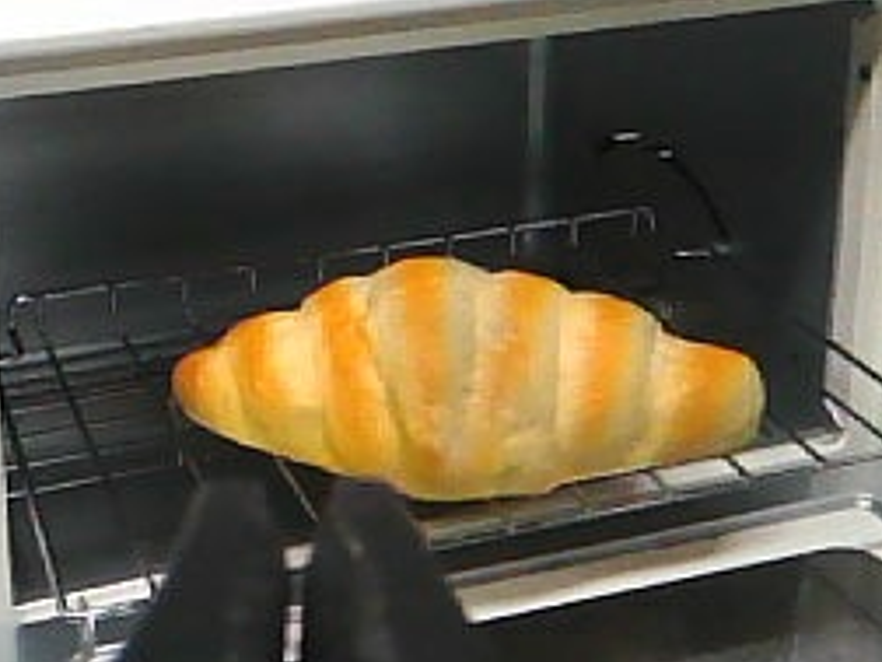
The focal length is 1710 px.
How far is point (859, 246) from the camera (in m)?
0.527
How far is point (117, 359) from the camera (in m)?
0.622
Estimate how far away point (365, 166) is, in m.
0.714
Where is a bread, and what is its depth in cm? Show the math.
Pixel: (453, 380)
Endpoints: (223, 338), (749, 439)
Apparent size = sqrt((749 - 223)^2 + (439 - 338)^2) = 536 px
True size ≈ 14.5 cm
Depth = focal length * true size / apparent size = 1710 * 14.5 / 536 = 46.3 cm
